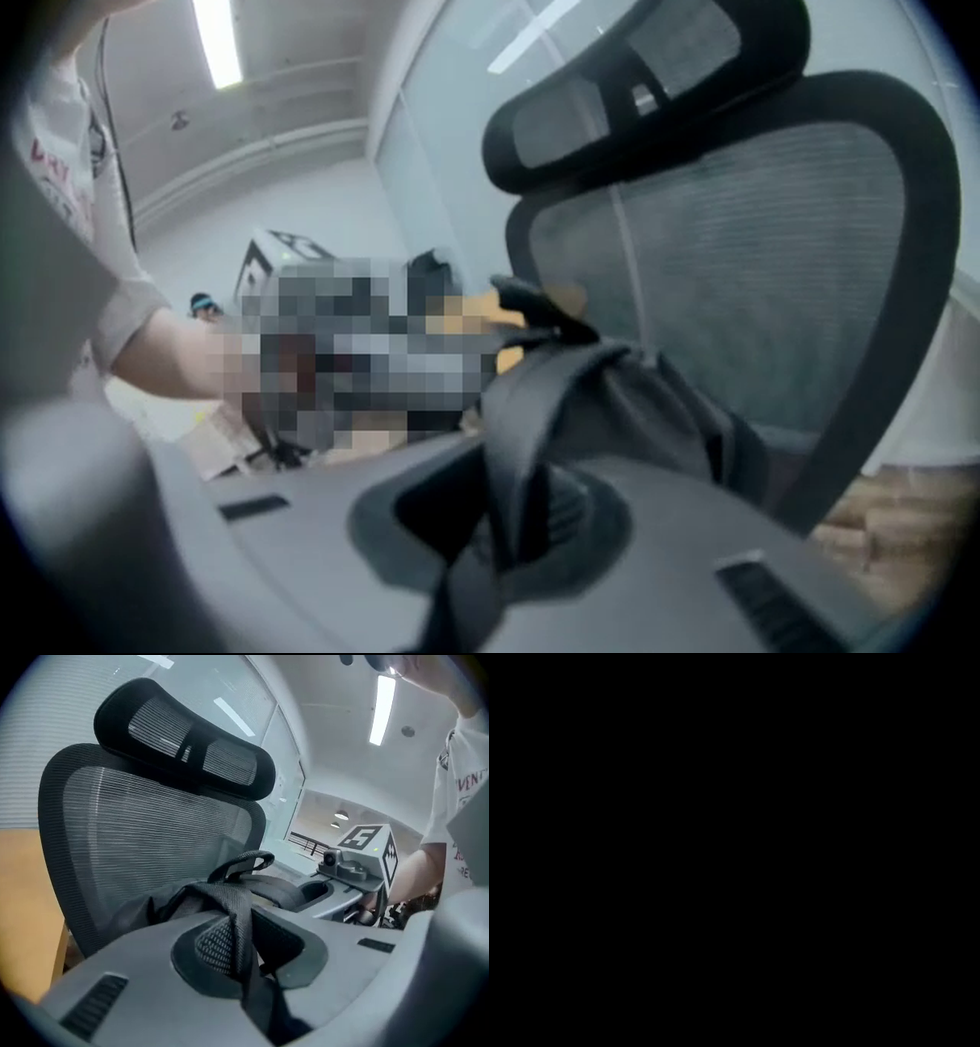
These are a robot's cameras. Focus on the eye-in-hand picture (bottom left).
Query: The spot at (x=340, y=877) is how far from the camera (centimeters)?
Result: ~13 cm
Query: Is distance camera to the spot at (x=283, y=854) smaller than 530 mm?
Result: no
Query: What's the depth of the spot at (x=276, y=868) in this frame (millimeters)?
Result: ~798 mm
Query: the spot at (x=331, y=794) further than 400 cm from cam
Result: no
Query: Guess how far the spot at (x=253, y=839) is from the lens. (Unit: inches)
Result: ~15 in
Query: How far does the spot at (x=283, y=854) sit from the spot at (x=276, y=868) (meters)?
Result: ~0.24 m
